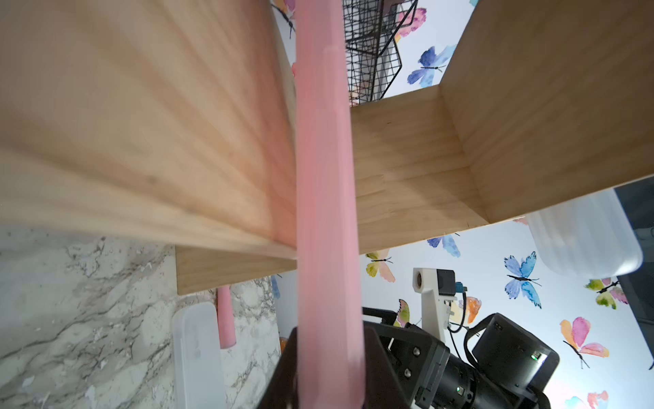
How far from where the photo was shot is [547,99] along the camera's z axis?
17.8 cm

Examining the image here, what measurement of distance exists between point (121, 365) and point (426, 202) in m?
0.371

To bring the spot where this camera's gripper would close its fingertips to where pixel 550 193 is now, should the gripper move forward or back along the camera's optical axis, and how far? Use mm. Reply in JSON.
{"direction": "forward", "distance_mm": 97}

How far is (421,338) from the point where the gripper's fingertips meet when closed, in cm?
16.8

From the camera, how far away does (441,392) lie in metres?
0.225

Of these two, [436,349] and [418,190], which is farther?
[418,190]

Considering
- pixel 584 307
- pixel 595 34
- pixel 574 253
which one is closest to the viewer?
pixel 595 34

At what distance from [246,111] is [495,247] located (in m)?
0.801

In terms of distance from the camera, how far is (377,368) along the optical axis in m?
0.070

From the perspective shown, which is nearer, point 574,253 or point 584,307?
point 574,253

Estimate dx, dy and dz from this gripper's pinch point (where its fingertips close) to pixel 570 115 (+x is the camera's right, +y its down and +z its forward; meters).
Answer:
(0.172, -0.113, 0.068)

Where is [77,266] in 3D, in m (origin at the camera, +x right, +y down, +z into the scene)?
(-0.225, 0.047, 0.203)

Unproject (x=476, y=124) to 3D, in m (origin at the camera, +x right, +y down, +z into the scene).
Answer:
(0.169, -0.091, 0.264)

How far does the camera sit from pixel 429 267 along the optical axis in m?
0.684

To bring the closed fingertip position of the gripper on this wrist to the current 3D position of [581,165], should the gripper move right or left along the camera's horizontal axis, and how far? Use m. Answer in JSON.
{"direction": "right", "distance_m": 0.179}

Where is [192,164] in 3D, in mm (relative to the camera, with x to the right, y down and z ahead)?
(-26, -8, 43)

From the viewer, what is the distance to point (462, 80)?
270 mm

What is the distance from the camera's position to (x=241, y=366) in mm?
426

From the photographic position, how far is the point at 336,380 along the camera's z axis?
0.213ft

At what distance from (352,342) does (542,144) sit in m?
0.225

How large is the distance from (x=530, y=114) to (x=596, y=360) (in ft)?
2.575

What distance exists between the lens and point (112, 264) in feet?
0.764

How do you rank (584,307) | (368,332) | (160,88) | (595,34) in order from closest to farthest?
(160,88) → (368,332) → (595,34) → (584,307)

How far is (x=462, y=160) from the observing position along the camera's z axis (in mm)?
303

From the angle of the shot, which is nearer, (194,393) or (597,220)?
(597,220)

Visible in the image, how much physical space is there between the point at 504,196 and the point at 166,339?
417mm

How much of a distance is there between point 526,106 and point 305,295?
0.241 metres
